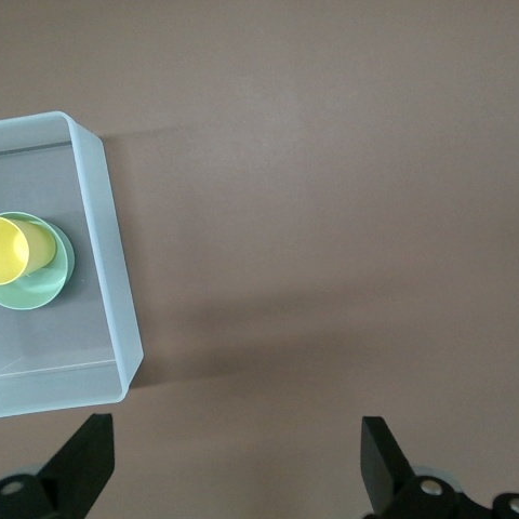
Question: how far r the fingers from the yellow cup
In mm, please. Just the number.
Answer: 441

